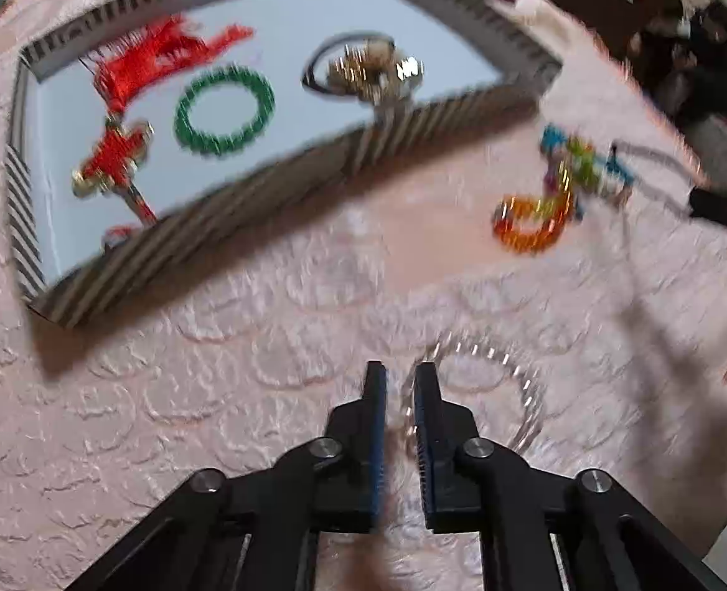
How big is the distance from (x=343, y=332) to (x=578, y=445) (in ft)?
0.40

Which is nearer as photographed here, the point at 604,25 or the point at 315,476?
the point at 315,476

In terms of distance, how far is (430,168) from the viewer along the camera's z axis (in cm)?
19.2

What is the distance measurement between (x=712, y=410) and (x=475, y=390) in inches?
7.32

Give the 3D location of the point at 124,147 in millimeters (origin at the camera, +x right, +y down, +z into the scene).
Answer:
(-126, -74, 160)

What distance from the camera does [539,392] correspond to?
0.514 feet

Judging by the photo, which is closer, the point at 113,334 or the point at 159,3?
the point at 113,334

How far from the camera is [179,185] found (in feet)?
0.54

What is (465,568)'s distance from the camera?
0.405 feet

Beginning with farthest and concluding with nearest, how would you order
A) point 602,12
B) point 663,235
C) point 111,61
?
point 602,12 > point 663,235 > point 111,61

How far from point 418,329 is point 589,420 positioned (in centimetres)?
9.6

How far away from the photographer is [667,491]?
5.63 inches

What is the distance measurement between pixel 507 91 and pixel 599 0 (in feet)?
2.54

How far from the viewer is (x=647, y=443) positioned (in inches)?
6.02

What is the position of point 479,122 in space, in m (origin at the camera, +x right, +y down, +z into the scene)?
(0.071, -0.108, 0.214)

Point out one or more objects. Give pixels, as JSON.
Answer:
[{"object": "clear bead bracelet", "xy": [485, 387]}]

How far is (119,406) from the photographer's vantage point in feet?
0.42

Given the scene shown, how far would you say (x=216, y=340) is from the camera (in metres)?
0.14
